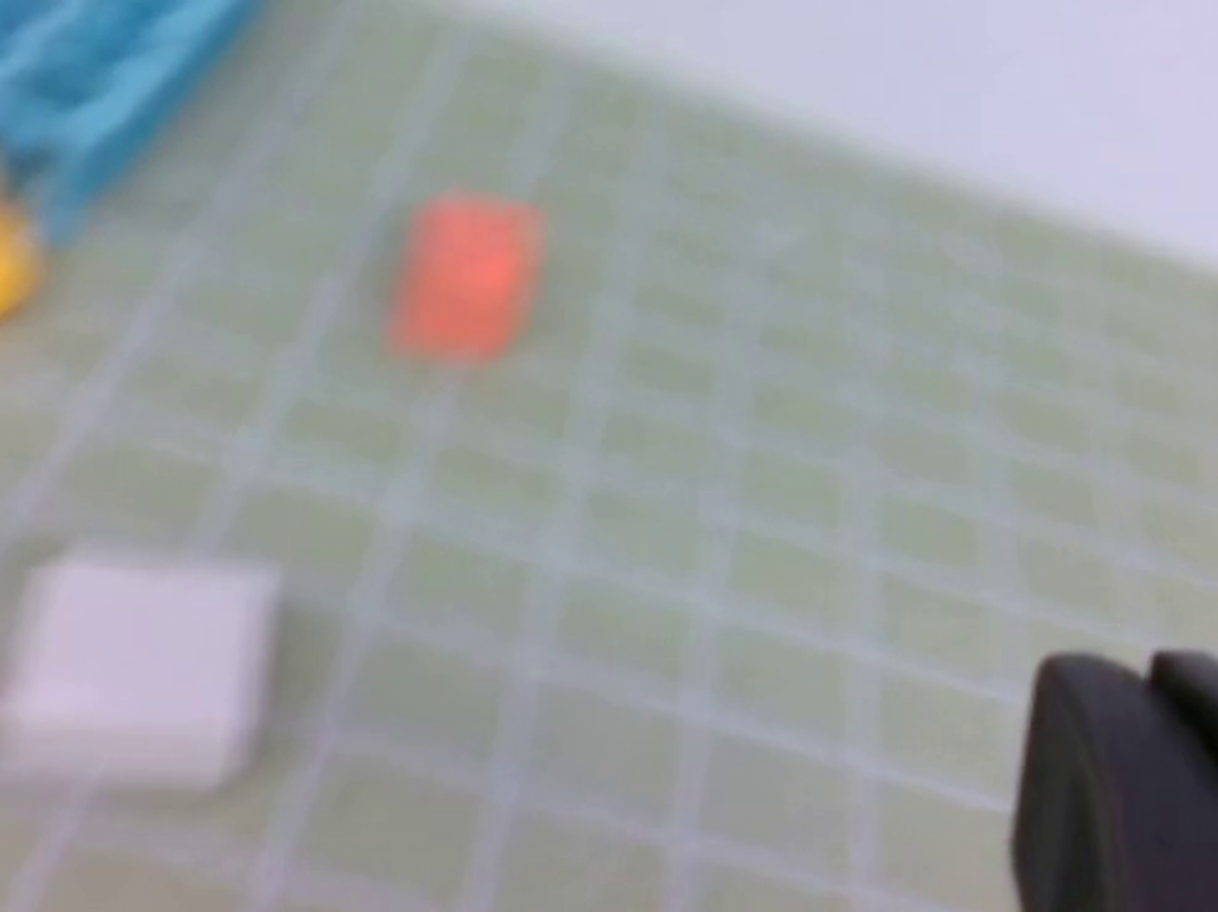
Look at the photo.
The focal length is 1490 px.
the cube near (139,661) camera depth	347 mm
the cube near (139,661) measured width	56 mm
